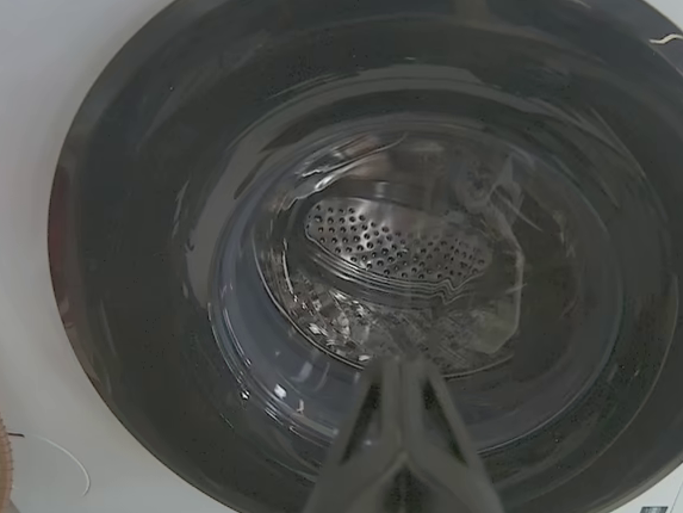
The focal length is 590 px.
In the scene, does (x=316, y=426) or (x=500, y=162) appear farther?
(x=316, y=426)

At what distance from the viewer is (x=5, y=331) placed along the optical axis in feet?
1.60

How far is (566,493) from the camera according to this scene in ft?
1.47

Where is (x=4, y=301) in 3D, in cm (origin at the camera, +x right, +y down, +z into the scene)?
(-25.7, 3.5, 47.1)

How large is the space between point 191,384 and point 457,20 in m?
0.32

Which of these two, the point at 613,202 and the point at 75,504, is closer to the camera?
the point at 613,202

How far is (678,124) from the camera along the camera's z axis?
11.29 inches

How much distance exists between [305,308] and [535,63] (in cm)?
26.3

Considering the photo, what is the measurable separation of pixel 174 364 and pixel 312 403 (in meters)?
0.12

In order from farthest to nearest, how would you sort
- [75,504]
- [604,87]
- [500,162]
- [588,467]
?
[75,504], [588,467], [500,162], [604,87]

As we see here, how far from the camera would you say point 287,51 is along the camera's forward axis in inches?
12.05

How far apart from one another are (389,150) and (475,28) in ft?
0.34

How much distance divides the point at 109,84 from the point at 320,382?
279 mm

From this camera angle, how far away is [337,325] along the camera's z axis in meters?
0.48

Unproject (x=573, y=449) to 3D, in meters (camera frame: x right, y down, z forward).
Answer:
(0.182, 0.151, 0.434)

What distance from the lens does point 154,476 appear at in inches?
22.36

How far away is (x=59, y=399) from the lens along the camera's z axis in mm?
525

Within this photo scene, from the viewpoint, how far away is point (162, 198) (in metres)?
0.37

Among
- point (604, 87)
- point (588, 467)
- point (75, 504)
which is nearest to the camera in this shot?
point (604, 87)

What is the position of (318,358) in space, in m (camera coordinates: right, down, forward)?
(-0.019, 0.086, 0.494)

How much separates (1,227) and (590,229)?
40.1cm

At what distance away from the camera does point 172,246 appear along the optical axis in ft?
1.29

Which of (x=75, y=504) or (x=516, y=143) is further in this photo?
(x=75, y=504)
